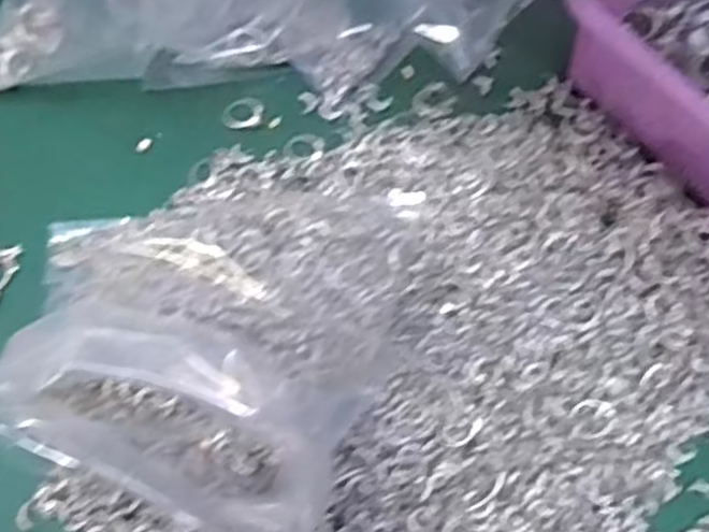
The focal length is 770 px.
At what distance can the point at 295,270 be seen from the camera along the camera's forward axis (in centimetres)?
40.2

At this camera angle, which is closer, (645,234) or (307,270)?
(307,270)

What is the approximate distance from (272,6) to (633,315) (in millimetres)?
291

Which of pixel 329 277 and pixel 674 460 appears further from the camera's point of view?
pixel 674 460

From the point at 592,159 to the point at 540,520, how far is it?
0.228 metres

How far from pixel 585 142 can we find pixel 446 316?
16.1cm

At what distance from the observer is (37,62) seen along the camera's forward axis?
0.486 meters

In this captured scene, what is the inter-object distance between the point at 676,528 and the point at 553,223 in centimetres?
18.0

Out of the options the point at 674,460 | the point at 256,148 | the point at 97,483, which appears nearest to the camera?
the point at 97,483

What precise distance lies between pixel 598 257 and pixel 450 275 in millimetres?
97

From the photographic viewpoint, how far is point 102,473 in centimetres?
37.9

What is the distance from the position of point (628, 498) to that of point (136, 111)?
1.207 ft

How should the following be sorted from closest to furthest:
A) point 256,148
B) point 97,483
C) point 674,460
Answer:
1. point 97,483
2. point 674,460
3. point 256,148

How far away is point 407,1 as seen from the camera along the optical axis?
1.763 feet

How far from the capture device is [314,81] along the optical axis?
514 millimetres

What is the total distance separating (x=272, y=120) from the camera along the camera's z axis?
1.647 ft

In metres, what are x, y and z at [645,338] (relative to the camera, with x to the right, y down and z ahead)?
(0.158, 0.041, 0.458)

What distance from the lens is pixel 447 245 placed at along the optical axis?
1.497ft

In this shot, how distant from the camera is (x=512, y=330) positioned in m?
0.442

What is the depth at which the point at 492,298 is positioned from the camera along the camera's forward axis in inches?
17.62

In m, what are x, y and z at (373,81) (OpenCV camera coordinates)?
(0.010, -0.120, 0.529)

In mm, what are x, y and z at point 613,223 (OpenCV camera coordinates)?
(152, -24, 497)

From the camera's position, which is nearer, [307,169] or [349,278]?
[349,278]
